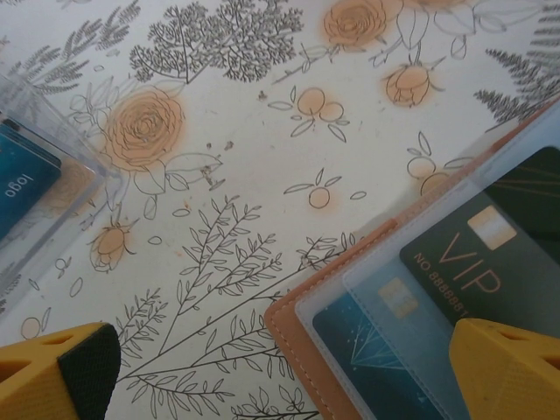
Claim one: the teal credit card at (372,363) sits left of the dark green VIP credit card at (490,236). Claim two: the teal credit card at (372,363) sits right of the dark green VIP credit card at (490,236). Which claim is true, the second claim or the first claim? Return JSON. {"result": "the first claim"}
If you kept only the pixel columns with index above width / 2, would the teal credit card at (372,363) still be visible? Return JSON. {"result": "yes"}
